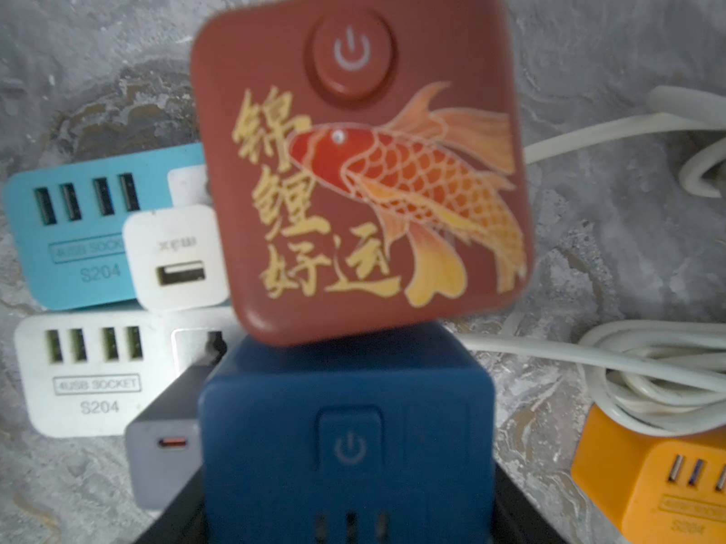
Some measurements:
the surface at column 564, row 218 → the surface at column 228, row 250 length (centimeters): 15.6
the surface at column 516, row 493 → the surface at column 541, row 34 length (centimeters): 16.6
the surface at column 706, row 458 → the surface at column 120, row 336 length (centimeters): 24.7
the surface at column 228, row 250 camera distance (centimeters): 5.5
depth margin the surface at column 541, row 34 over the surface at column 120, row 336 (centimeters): 2.2
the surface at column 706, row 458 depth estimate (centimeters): 13.7
